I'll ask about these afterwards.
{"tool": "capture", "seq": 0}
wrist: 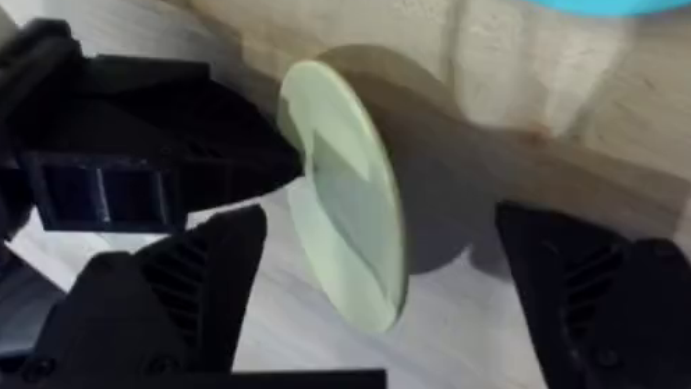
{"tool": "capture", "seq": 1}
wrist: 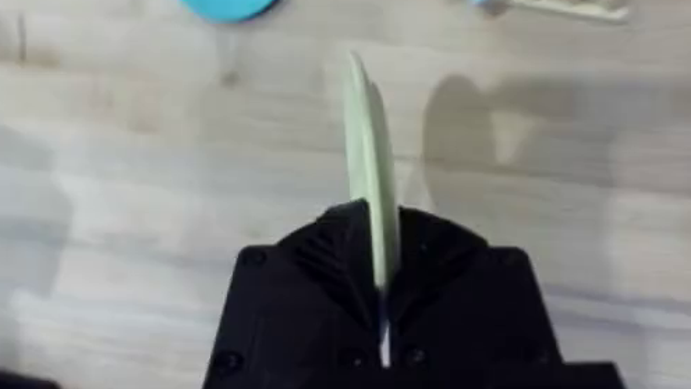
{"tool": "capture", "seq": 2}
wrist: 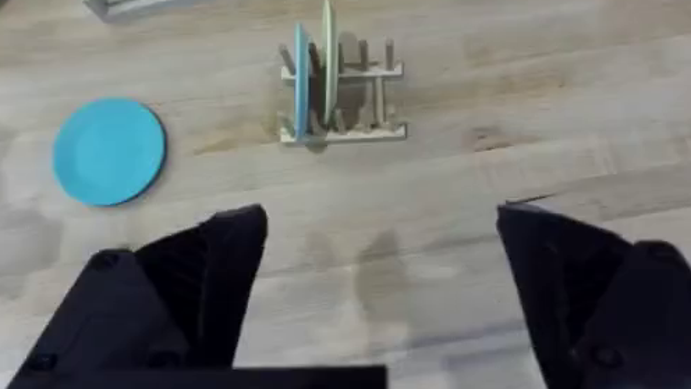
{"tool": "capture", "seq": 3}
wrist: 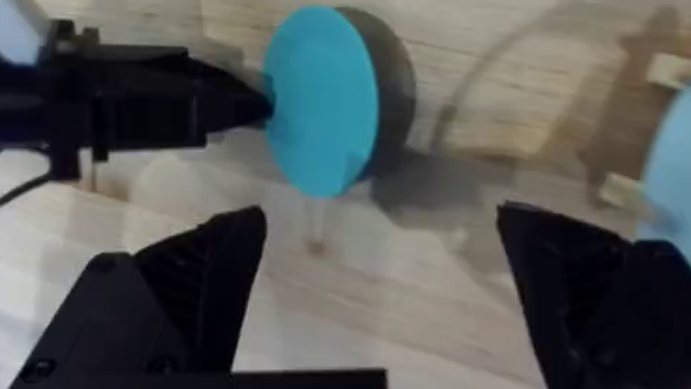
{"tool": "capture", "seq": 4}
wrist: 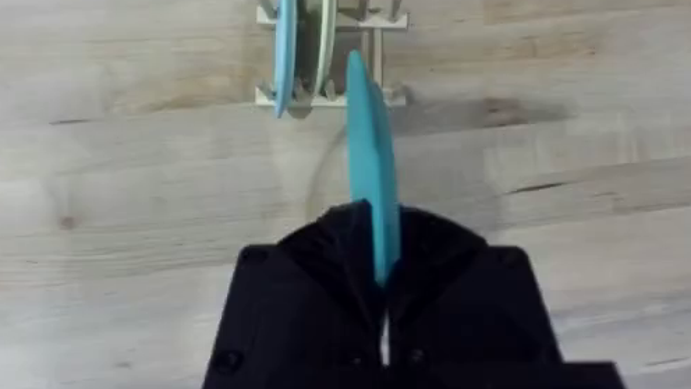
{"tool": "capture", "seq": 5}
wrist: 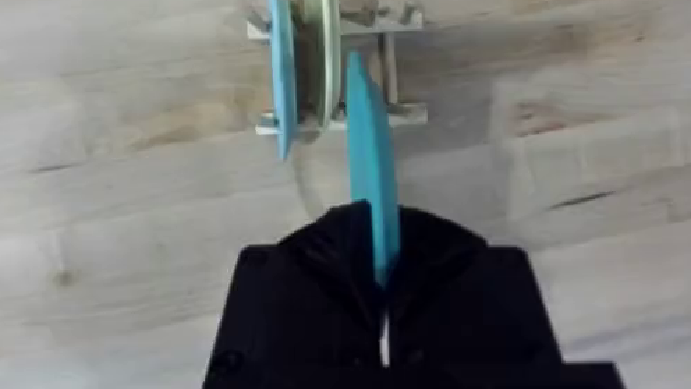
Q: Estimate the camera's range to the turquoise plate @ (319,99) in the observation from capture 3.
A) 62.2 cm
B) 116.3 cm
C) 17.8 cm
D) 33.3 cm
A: D)
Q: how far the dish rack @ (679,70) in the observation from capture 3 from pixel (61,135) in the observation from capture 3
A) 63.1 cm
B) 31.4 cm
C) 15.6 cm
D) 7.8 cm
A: B)
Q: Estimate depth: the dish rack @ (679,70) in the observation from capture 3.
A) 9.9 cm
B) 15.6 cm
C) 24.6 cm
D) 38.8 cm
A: C)
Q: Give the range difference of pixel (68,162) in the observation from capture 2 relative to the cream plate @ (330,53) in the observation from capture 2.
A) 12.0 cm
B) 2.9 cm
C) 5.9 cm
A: A)
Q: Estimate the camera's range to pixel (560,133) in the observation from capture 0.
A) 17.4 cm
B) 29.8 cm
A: A)
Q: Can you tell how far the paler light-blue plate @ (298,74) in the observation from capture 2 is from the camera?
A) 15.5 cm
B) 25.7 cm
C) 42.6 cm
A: C)
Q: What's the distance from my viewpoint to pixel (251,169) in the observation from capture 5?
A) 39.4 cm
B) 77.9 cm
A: A)
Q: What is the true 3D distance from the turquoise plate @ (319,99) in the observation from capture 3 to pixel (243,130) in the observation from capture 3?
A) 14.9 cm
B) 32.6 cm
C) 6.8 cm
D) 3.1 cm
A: C)
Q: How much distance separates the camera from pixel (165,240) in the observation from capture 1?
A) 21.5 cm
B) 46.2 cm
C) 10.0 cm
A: B)
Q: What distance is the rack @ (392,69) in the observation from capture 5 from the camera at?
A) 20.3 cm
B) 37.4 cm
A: B)
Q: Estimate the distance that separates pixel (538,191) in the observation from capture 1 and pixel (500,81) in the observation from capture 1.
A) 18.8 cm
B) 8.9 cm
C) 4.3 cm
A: B)
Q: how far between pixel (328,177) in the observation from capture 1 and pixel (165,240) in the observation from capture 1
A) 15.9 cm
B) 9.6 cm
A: A)
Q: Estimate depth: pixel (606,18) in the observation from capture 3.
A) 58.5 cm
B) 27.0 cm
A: B)
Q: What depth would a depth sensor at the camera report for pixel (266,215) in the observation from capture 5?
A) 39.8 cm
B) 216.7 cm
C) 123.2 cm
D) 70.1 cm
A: A)
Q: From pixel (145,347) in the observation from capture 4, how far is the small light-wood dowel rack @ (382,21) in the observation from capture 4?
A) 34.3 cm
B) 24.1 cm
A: A)
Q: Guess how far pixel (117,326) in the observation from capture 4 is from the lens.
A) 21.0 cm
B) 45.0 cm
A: B)
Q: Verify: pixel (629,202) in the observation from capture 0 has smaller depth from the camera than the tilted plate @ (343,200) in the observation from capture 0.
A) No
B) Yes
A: B)
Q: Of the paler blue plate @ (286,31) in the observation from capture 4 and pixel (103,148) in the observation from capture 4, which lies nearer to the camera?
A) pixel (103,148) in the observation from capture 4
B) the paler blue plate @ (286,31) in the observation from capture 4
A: B)
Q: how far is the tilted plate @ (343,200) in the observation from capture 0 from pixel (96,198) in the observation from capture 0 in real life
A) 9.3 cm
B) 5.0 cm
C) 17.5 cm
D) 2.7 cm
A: A)
